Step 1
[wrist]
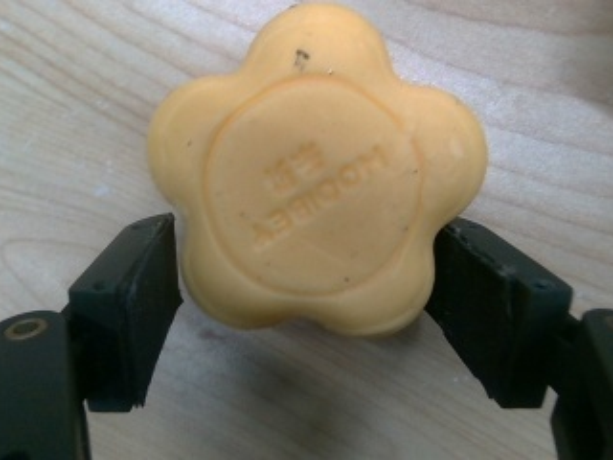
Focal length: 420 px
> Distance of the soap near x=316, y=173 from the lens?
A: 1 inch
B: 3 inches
B: 3 inches
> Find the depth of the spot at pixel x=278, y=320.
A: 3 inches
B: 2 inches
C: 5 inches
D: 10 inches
A: 3 inches
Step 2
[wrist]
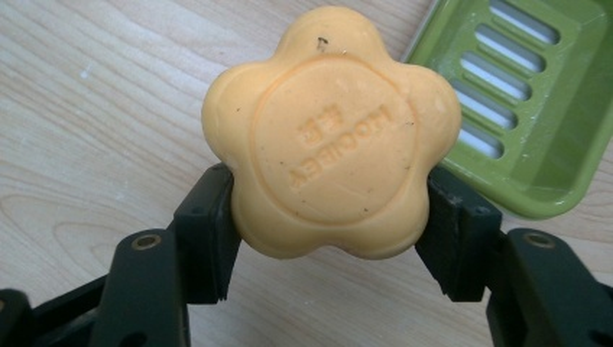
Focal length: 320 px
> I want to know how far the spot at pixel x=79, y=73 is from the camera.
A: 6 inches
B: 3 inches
A: 6 inches
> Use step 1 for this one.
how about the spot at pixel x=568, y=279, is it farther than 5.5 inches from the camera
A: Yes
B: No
B: No
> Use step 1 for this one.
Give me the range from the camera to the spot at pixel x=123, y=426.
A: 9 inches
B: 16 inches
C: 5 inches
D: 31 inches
C: 5 inches
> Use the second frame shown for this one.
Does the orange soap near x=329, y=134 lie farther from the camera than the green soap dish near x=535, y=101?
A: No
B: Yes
A: No
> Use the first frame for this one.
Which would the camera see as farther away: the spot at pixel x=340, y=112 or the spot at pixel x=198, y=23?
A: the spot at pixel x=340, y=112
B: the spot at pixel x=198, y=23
B: the spot at pixel x=198, y=23
